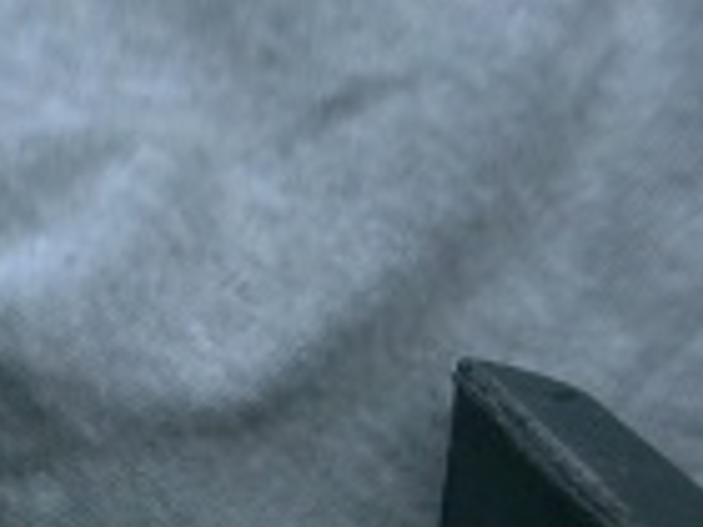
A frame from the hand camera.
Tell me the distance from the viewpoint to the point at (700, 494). 7.8 cm
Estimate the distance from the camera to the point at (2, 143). 11.0 cm
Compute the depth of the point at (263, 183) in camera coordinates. 11.2 cm
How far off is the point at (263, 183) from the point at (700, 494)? 5.3 cm
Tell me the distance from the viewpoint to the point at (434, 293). 10.8 cm
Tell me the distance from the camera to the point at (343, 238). 10.6 cm
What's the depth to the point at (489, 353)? 11.0 cm
